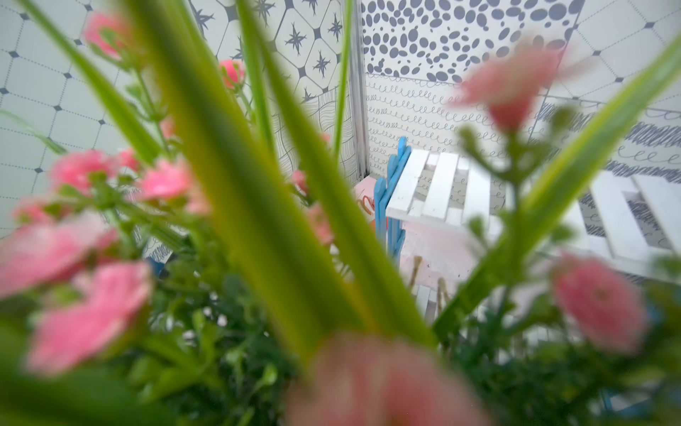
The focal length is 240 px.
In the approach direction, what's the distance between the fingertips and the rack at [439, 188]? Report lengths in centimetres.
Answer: Estimated 15 centimetres.
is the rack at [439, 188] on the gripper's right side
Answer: yep
